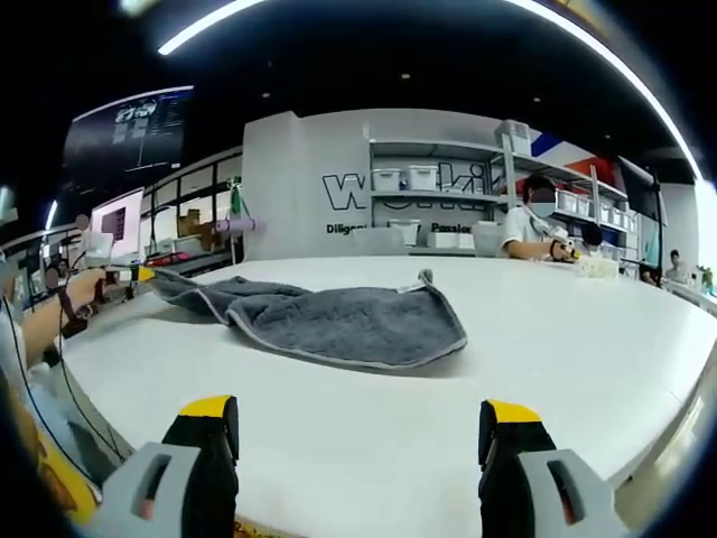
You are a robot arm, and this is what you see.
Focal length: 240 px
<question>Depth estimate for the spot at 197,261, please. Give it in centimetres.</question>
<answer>208.0 centimetres</answer>
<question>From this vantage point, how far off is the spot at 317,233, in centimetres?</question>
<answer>330.3 centimetres</answer>
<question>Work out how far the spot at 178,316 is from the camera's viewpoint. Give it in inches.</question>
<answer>13.8 inches</answer>
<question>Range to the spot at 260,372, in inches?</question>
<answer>7.9 inches</answer>
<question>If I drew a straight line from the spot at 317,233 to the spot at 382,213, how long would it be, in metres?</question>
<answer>0.974 metres</answer>
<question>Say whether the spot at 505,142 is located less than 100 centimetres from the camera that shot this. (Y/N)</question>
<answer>N</answer>
